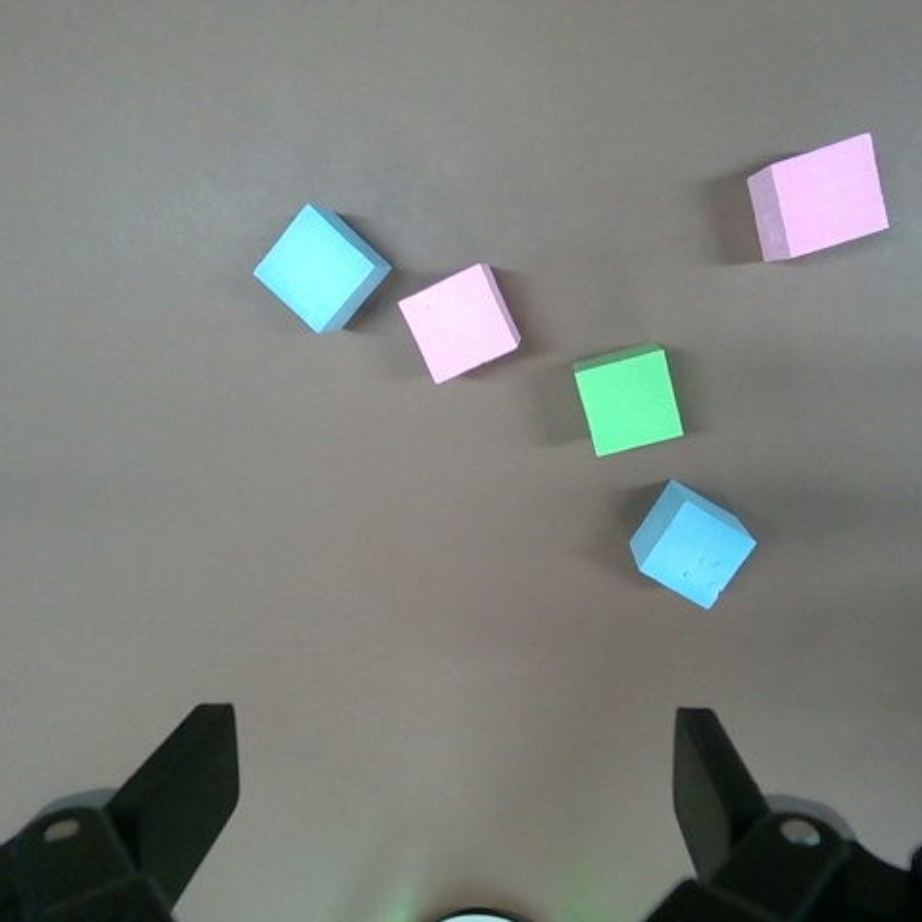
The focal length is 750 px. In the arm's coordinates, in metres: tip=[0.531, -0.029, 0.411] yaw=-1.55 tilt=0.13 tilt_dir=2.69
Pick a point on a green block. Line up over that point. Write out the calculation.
Green block: at (625, 385)
Where the gripper would land: (521, 438)
Error right in the image ≈ 0.072 m
Error up in the image ≈ 0.047 m
Image right, in the arm's axes = (cos(yaw), sin(yaw)) = (cos(-1.55), sin(-1.55)) = (0.021, -1.000)
Image up, in the arm's axes = (-sin(yaw), cos(yaw)) = (1.000, 0.021)
Move = error right * image right + error up * image up = 0.072 * (0.021, -1.000) + 0.047 * (1.000, 0.021) = (0.049, -0.071) m
Goal = tip + move = (0.531, -0.029) + (0.049, -0.071) = (0.580, -0.100) m
Length of the move = sqrt(0.049^2 + (-0.071)^2) = 0.086 m
Lined up to begin with (within 0.02 m)? 0.086 >= 0.02, so no
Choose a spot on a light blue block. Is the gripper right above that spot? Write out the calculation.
Light blue block: at (323, 267)
Where the gripper would land: (521, 438)
Error right in the image ≈ -0.126 m
Error up in the image ≈ 0.127 m
Image right, in the arm's axes = (cos(yaw), sin(yaw)) = (cos(-1.55), sin(-1.55)) = (0.021, -1.000)
Image up, in the arm's axes = (-sin(yaw), cos(yaw)) = (1.000, 0.021)
Move = error right * image right + error up * image up = -0.126 * (0.021, -1.000) + 0.127 * (1.000, 0.021) = (0.124, 0.129) m
Goal = tip + move = (0.531, -0.029) + (0.124, 0.129) = (0.655, 0.100) m
Length of the move = sqrt(0.124^2 + 0.129^2) = 0.179 m
Lined up (within 0.02 m)? 0.179 >= 0.02, so no
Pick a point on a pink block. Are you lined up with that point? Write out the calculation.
Pink block: at (817, 200)
Where the gripper would land: (521, 438)
Error right in the image ≈ 0.190 m
Error up in the image ≈ 0.162 m
Image right, in the arm's axes = (cos(yaw), sin(yaw)) = (cos(-1.55), sin(-1.55)) = (0.021, -1.000)
Image up, in the arm's axes = (-sin(yaw), cos(yaw)) = (1.000, 0.021)
Move = error right * image right + error up * image up = 0.190 * (0.021, -1.000) + 0.162 * (1.000, 0.021) = (0.166, -0.187) m
Goal = tip + move = (0.531, -0.029) + (0.166, -0.187) = (0.697, -0.216) m
Length of the move = sqrt(0.166^2 + (-0.187)^2) = 0.250 m
Lined up (within 0.02 m)? 0.250 >= 0.02, so no
